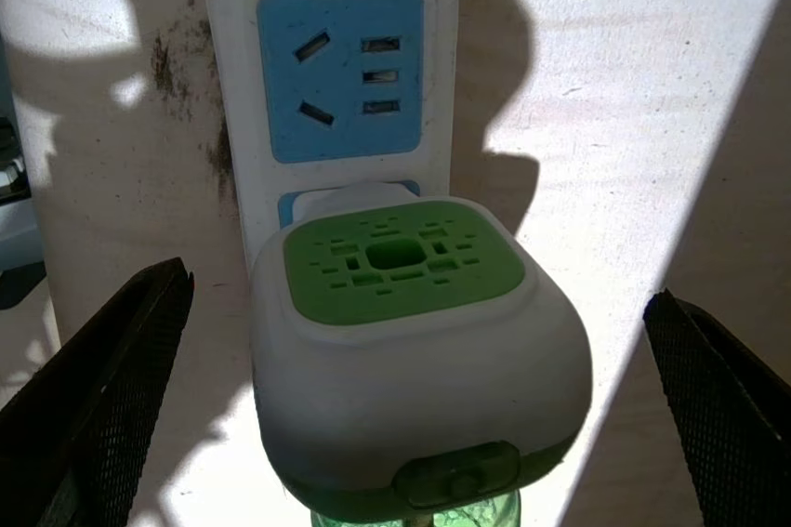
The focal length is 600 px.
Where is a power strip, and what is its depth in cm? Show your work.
Location: (333, 48)
Endpoints: (228, 125), (451, 125)
Apparent span = 451 − 228 = 223 px
Physical span ≈ 5.0 cm
Depth = focal length × physical span / apparent span = 600 × 5.0 / 223 = 13.5 cm
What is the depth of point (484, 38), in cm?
15.7
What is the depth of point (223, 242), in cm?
17.3
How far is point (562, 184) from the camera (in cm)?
18.4
